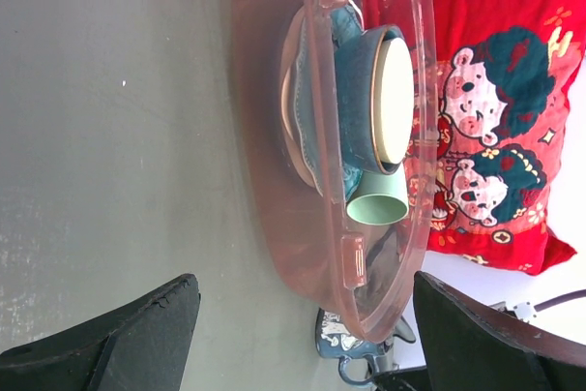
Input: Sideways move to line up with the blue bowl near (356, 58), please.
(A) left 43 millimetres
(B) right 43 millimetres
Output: B
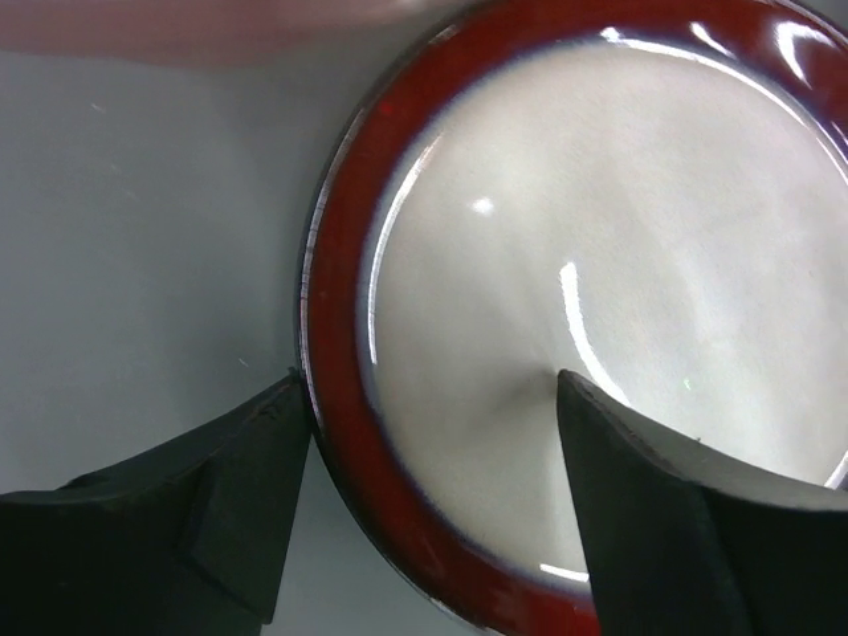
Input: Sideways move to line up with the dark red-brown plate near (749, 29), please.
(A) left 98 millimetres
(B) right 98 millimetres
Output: B
